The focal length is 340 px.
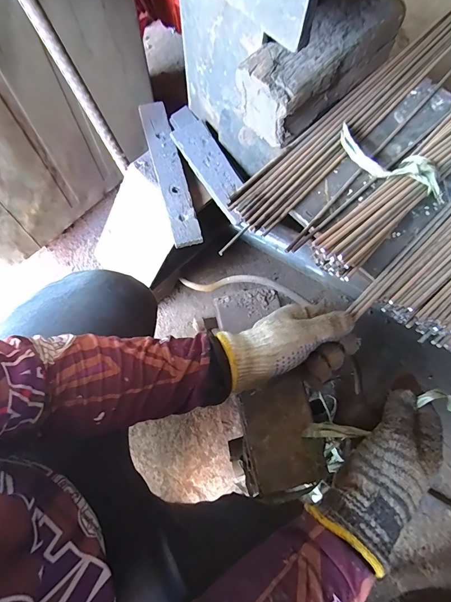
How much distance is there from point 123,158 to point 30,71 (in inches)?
7.04

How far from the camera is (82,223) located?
882 millimetres

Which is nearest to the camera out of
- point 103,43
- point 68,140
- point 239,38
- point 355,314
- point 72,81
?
point 355,314

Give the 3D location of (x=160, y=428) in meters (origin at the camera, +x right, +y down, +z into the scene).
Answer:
(-0.143, 0.281, 0.726)

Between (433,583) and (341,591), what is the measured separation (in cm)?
58.8

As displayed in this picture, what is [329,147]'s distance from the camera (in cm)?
45.7

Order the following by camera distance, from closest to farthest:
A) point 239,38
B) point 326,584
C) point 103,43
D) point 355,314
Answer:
point 326,584
point 355,314
point 239,38
point 103,43

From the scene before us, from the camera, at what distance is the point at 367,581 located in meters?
0.269

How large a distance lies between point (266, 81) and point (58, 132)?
0.454m

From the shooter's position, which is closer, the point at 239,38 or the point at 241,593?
the point at 241,593

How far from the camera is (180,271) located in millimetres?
768

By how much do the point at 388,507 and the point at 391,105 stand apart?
20.20 inches

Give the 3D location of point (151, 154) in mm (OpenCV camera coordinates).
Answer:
(-133, -261, 630)

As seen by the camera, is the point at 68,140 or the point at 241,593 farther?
the point at 68,140

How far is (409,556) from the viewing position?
65.1 cm

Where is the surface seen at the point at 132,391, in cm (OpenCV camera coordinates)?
(-8.9, 8.8, 32.0)

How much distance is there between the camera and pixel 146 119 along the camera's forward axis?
65.0cm

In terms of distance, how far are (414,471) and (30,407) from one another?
0.333 meters

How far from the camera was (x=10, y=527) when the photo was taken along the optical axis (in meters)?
0.216

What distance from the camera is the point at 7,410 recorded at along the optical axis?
9.39 inches

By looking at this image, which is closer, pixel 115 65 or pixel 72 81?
pixel 72 81

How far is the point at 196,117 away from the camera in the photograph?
632 mm

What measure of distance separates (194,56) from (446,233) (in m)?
0.448
